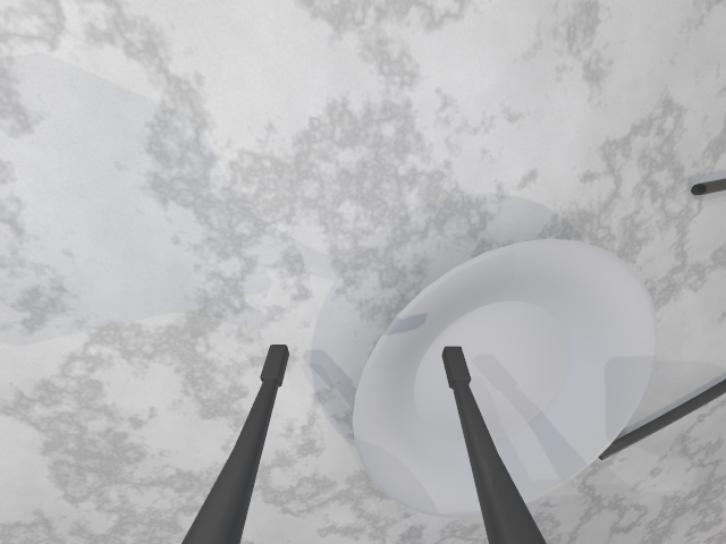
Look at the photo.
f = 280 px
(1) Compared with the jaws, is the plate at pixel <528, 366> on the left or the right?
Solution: right
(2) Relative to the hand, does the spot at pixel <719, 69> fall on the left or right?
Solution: right
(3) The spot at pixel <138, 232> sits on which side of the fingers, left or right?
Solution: left
